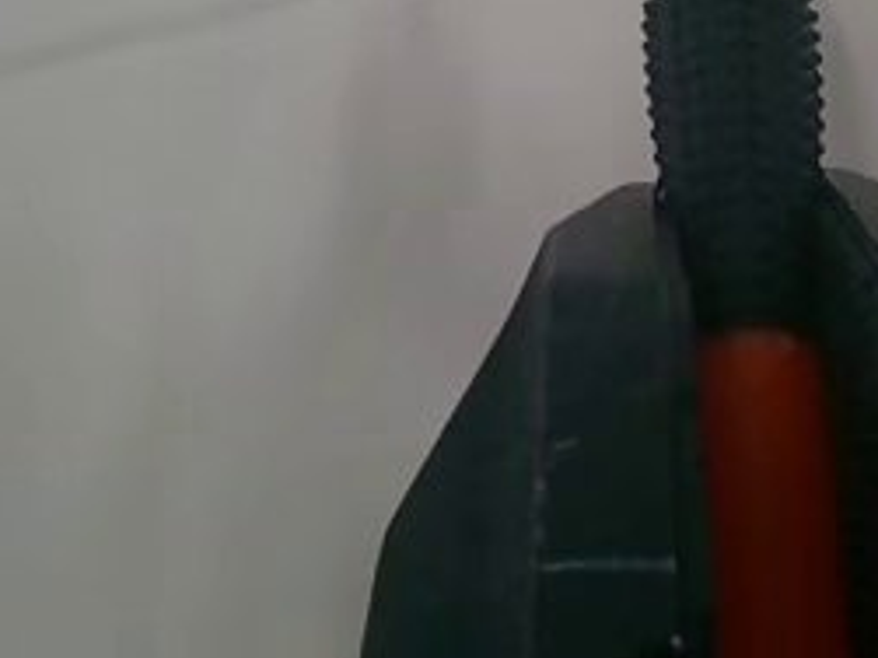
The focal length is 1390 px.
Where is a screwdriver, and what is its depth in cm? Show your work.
Location: (732, 40)
Edge pixels: (661, 179), (818, 168)
Span in pixels = sqrt((818 - 661)^2 + (179 - 168)^2) = 157 px
Real span ≈ 1.0 cm
Depth = focal length * real span / span in pixels = 1390 * 1.0 / 157 = 8.9 cm
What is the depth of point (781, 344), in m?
0.08
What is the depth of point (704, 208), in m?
0.09
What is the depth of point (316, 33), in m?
0.17
